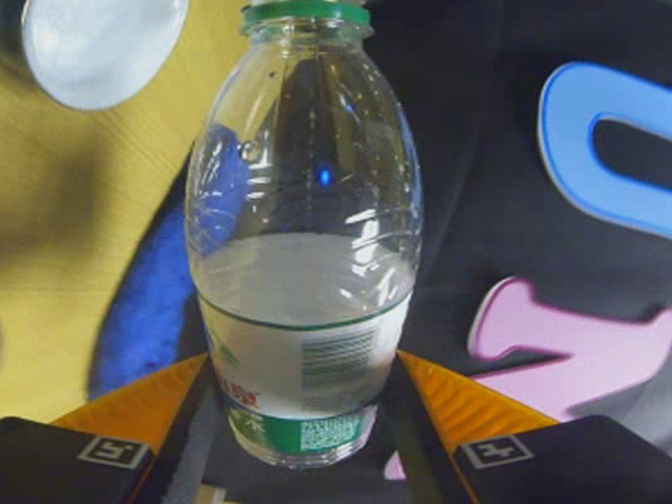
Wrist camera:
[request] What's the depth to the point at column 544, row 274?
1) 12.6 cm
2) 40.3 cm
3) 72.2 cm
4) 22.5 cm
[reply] 2
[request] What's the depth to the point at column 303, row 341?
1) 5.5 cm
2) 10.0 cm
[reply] 2
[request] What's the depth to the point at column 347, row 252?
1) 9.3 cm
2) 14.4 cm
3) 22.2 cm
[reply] 1
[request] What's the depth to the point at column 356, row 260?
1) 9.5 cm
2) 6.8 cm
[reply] 1
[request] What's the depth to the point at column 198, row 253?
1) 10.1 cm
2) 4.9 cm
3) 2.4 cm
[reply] 1
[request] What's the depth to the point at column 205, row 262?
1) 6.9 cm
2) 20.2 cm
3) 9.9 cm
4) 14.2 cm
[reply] 3
